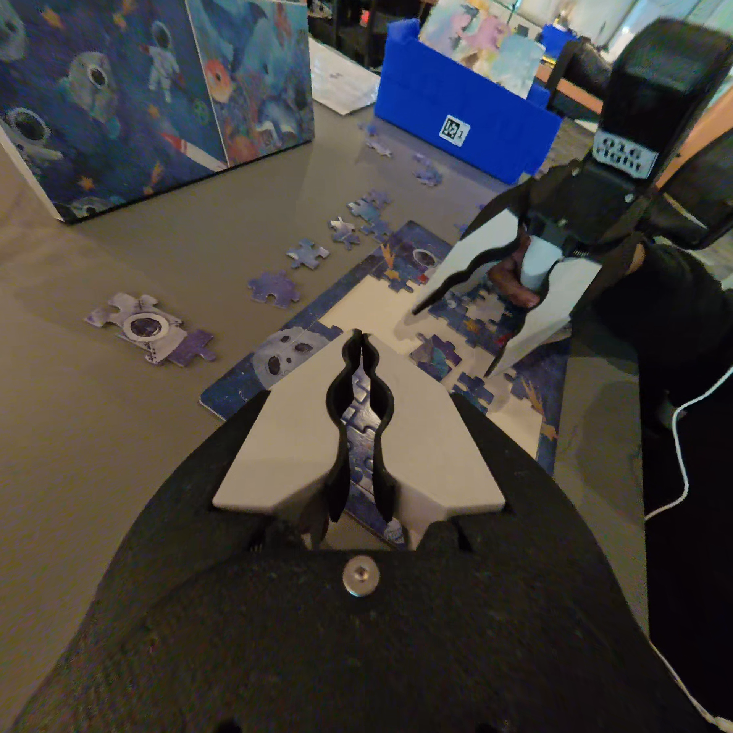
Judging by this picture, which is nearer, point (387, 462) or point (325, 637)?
point (325, 637)

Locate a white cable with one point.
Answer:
[676,439]

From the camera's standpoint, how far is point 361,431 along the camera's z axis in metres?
0.19

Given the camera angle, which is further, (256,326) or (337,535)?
(256,326)

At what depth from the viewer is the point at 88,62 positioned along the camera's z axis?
18.7 cm

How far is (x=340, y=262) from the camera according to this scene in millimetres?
276

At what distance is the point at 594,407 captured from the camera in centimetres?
27.5

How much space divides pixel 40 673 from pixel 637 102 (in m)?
0.35

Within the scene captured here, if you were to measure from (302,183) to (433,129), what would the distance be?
31.1 centimetres

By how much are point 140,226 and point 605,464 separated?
15.62 inches

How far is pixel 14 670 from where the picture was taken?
0.10m

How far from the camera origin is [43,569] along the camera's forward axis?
0.386 feet

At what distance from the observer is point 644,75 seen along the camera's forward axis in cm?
14.2

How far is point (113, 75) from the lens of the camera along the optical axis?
199 mm

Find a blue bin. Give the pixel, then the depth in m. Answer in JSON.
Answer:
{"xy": [464, 107], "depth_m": 0.467}

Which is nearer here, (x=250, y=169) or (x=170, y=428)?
(x=170, y=428)

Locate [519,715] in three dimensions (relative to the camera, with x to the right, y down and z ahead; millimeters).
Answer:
(19, 43, 38)

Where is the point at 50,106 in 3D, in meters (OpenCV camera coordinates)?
(-0.184, -0.151, 0.179)

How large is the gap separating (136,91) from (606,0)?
23.422ft
